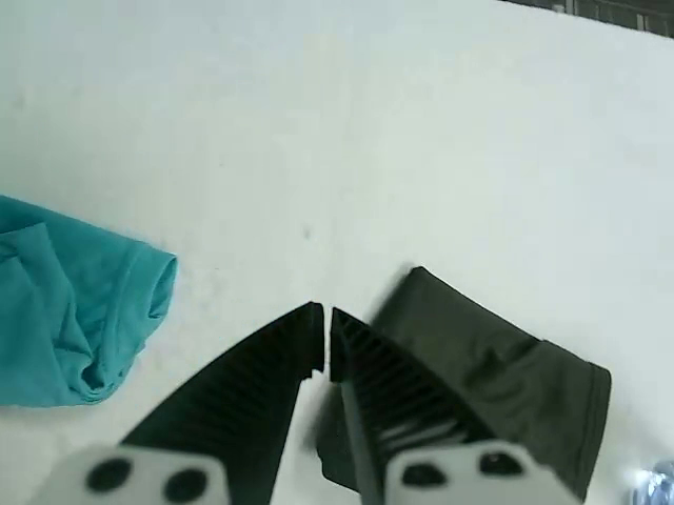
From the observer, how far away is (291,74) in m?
0.352

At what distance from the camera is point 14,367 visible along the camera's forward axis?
272 millimetres

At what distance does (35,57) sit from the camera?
0.319 meters

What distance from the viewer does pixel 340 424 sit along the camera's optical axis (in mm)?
303

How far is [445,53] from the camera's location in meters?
0.379

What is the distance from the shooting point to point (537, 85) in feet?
1.278

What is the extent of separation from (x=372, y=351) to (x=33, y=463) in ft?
0.891

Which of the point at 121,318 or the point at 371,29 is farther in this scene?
the point at 371,29

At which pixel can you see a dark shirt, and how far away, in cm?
[506,368], 32.6 cm

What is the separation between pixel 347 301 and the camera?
13.03 inches

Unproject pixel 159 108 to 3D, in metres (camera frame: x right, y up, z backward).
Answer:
(-0.130, 0.100, -0.329)

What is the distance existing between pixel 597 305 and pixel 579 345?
0.115ft

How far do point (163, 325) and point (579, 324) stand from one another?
0.978 feet

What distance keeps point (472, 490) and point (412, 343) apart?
0.251 m

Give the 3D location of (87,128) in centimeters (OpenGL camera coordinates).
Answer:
(-17.3, 8.3, -31.8)

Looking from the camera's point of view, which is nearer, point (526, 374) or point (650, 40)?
point (526, 374)

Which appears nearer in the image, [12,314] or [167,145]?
[12,314]

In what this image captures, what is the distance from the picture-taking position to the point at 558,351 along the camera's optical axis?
33.4cm
